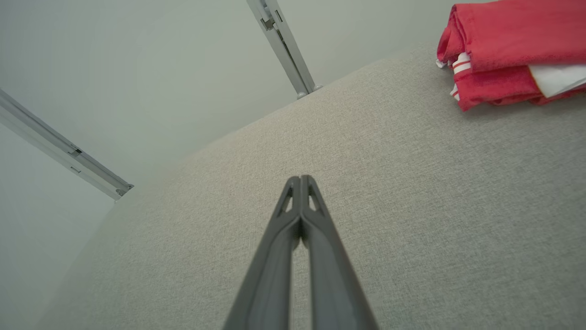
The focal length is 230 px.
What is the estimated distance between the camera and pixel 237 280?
24.4 cm

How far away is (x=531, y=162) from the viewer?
18.1cm

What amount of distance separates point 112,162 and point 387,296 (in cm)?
127.8

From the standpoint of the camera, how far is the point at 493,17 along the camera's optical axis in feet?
0.772

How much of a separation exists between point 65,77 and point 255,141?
88.6cm

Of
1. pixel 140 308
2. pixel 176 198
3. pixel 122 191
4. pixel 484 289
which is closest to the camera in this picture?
pixel 484 289

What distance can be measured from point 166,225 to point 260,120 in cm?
28.5

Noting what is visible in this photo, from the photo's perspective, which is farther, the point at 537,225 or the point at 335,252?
the point at 537,225

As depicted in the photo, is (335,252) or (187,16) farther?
(187,16)

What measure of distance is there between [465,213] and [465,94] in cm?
12.1

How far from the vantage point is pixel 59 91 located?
0.818 m

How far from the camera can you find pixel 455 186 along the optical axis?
0.199 meters

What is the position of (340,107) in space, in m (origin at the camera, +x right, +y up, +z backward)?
(0.078, 0.093, -0.365)

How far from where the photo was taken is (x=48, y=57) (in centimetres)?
73.5

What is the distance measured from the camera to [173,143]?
3.197 ft

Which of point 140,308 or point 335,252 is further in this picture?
point 140,308

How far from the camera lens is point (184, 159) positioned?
1.831 feet

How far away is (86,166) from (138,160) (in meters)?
0.203

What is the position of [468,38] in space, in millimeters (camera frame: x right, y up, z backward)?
(188, 135, -234)

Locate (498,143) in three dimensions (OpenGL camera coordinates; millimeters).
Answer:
(191, 19, -204)

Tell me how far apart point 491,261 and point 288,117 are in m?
0.357

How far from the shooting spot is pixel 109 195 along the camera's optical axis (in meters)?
0.989

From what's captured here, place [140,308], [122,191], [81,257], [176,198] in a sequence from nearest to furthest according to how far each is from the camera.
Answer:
[140,308]
[176,198]
[81,257]
[122,191]
